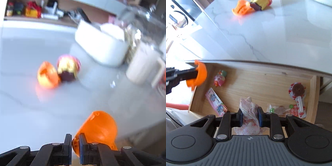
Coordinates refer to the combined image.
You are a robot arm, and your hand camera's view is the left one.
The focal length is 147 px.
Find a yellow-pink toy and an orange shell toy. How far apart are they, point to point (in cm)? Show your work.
Yellow-pink toy: at (68, 68), depth ≈ 30.4 cm
Orange shell toy: at (47, 78), depth ≈ 28.2 cm
Gap in the image plane ≈ 4.8 cm
Depth gap = 30.4 − 28.2 = 2.2 cm
Distance = √(gap in the image plane² + depth gap²) = √(4.8² + 2.2²) = 5.3 cm
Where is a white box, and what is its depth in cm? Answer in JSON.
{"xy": [101, 44], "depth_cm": 45.9}
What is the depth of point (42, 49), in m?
0.419
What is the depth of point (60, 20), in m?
1.448
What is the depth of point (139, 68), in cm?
43.7
